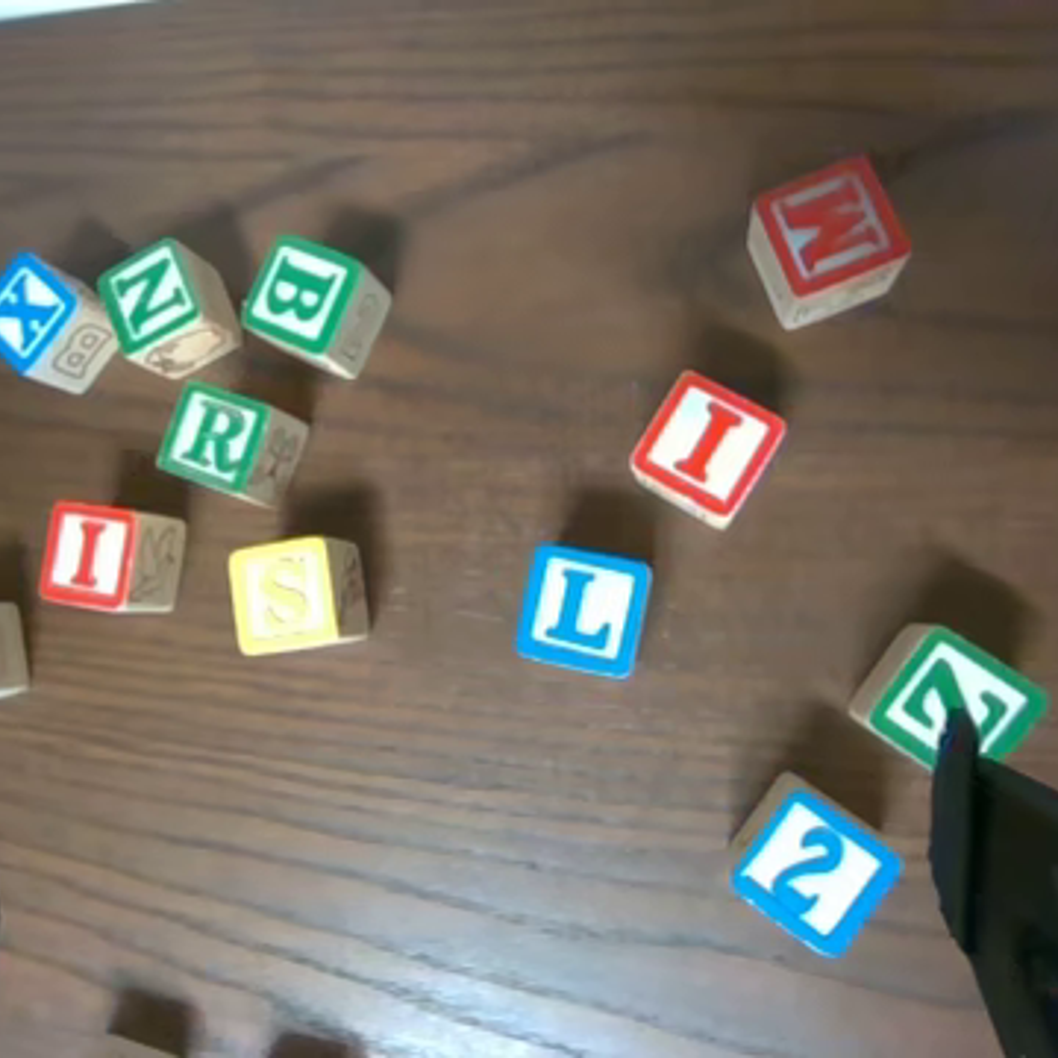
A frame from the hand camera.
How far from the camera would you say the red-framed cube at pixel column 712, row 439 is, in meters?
About 0.243 meters.
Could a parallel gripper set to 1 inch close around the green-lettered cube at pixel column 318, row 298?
No.
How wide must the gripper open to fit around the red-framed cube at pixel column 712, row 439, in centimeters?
About 2.9 centimeters.
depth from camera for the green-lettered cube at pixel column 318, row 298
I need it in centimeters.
About 27.5 centimeters.
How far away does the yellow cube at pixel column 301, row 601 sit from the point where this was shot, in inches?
About 10.5 inches.
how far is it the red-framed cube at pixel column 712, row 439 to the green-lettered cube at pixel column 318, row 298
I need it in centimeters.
About 11.7 centimeters.
